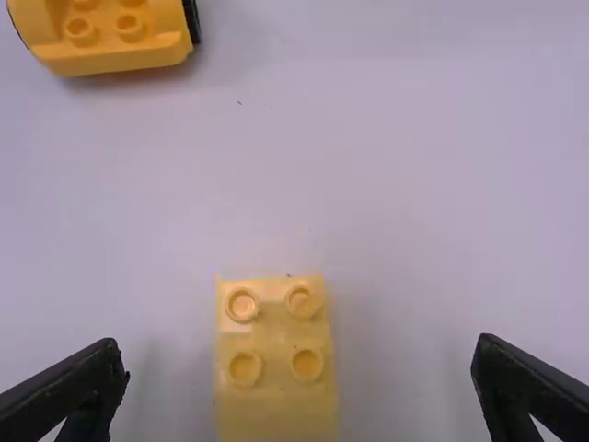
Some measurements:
To point right at the yellow block at (x=78, y=37), I need to shift 0.07 m to the left and 0.08 m up.
The gripper's remaining advance to be level with the yellow block at (x=78, y=37) is 0.06 m.
